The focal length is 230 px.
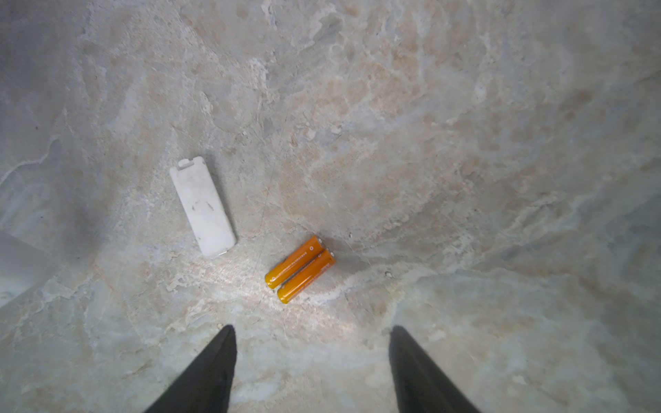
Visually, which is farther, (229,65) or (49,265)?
(49,265)

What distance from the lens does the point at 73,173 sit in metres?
0.171

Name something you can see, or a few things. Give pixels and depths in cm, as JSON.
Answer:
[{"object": "battery cover", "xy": [202, 207], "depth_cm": 15.2}, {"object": "batteries", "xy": [300, 267], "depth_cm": 14.6}]

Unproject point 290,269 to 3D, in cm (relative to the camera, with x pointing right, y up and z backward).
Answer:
(-1.4, -3.7, -14.5)

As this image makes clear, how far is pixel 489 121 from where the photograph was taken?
13.5 cm

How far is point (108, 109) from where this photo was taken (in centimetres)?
16.5

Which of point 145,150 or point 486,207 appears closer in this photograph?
point 486,207

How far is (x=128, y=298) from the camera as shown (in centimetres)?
17.1

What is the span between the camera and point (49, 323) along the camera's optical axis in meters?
0.181

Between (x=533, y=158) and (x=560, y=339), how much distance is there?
0.333ft

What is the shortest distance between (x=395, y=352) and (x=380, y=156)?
9.9 centimetres

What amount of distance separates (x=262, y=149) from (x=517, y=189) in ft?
0.514

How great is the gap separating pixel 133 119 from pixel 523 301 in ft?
0.909

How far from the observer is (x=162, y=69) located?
0.158 m

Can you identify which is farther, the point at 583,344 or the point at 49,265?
the point at 49,265

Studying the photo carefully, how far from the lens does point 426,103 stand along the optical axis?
0.456 ft

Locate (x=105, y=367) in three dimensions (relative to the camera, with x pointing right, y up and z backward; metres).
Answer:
(-0.159, -0.116, -0.177)

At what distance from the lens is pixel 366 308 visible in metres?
0.150
